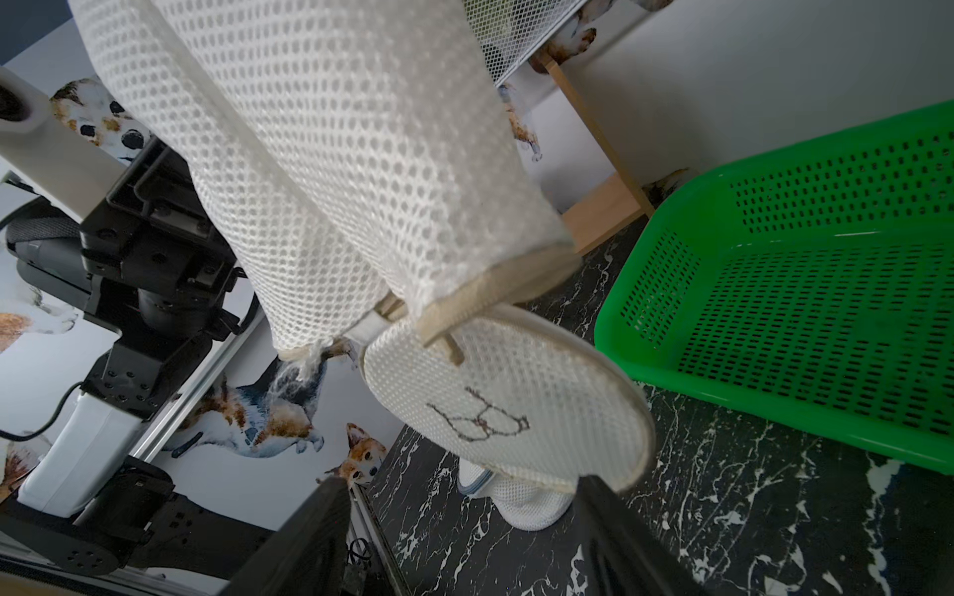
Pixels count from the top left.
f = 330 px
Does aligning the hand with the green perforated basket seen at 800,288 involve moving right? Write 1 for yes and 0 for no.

1

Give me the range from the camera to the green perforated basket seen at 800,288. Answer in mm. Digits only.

343

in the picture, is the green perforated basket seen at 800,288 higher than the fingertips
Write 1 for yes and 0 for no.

1

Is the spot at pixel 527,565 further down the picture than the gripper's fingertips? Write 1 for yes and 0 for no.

1

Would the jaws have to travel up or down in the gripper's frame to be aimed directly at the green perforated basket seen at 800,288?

down

